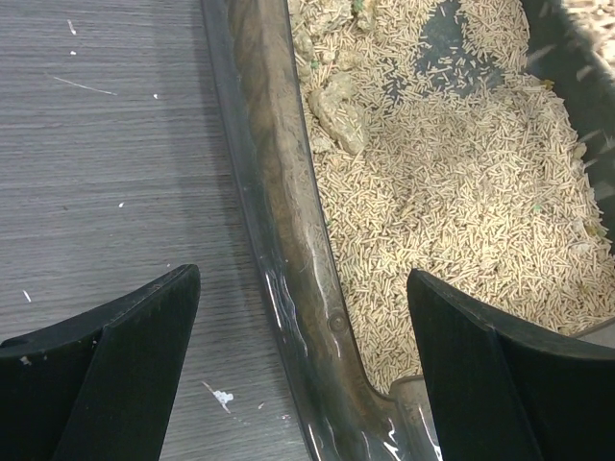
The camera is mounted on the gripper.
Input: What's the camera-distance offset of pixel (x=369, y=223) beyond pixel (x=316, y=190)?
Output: 0.069 meters.
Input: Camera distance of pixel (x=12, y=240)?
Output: 0.205 meters.
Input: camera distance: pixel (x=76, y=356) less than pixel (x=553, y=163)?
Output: Yes.
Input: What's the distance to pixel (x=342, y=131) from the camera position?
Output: 0.228 meters.
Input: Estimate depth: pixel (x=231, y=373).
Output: 0.215 meters.
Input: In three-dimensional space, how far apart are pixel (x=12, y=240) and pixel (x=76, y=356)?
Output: 0.181 meters.
